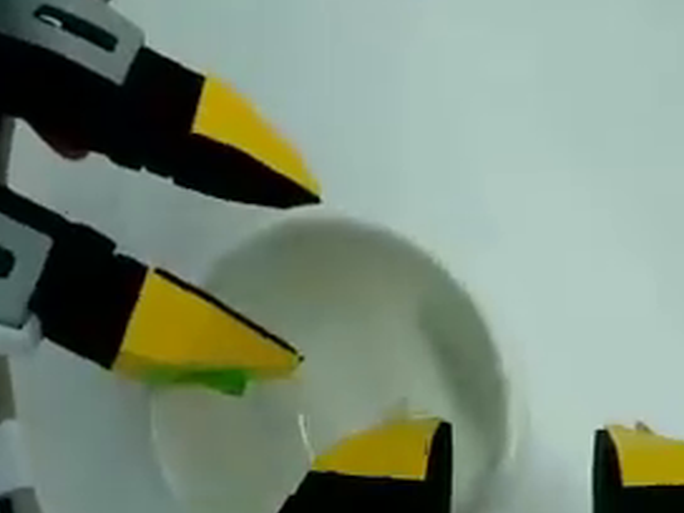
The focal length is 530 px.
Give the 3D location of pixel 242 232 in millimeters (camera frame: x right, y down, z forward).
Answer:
(-43, -9, 225)

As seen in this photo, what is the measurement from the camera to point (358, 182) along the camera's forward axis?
0.21 meters

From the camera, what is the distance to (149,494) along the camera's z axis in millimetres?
199

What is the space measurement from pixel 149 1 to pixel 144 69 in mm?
250

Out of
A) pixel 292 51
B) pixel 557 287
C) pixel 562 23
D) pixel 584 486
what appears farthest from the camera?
pixel 292 51

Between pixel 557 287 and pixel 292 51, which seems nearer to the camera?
pixel 557 287

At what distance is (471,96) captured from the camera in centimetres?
21.0

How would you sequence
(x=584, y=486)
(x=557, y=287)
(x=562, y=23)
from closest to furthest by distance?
1. (x=584, y=486)
2. (x=557, y=287)
3. (x=562, y=23)

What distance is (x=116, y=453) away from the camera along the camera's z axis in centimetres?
21.0

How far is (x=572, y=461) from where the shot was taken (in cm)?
15.0

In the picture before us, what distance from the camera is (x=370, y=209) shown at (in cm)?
20.7

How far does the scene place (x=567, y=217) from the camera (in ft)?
0.58

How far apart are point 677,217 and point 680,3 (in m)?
0.12

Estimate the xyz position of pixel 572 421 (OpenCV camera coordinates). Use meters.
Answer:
(0.070, 0.055, 0.154)

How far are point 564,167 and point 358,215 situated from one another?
8.2 cm

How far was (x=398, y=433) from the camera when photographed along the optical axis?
0.327ft

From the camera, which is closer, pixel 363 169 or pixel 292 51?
pixel 363 169

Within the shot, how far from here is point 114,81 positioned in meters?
0.12

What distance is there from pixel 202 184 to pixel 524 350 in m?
0.11

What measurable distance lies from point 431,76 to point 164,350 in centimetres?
16.6

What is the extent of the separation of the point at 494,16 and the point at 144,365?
0.684ft

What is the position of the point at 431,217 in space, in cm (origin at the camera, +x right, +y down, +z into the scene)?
(3.3, -1.5, 19.7)

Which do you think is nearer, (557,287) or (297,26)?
(557,287)
